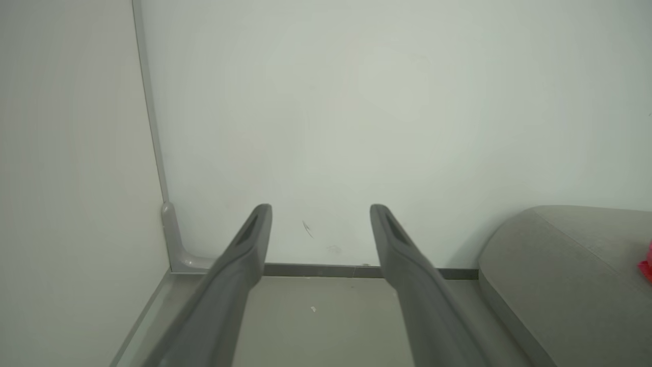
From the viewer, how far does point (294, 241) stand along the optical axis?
0.685 meters

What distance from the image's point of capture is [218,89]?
50.2 centimetres

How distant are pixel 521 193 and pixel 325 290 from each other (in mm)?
606

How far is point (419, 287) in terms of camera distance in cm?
6.6

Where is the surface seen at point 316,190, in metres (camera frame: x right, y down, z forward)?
(-0.023, 0.034, 0.621)

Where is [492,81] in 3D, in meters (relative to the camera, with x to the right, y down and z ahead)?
(0.363, -0.208, 0.533)

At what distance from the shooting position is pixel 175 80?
48.8cm

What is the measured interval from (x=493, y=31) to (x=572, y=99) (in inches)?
10.80

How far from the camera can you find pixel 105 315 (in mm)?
395

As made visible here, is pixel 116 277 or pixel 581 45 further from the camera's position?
pixel 581 45

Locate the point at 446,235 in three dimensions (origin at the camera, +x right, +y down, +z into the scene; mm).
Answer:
(350, 171, 717)

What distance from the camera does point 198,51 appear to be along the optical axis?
1.542ft

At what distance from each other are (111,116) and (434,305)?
1.671 ft

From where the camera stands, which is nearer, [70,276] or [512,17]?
[70,276]

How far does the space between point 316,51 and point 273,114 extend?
0.153 meters

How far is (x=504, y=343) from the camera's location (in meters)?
0.616

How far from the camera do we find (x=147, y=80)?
0.466 m

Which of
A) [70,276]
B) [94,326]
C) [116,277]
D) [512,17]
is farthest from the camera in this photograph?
[512,17]

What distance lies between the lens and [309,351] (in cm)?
54.8

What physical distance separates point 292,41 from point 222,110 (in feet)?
0.656

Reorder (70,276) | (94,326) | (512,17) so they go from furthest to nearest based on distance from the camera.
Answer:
(512,17), (94,326), (70,276)

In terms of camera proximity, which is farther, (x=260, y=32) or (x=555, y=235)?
(x=555, y=235)

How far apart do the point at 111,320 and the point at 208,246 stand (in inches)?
10.63
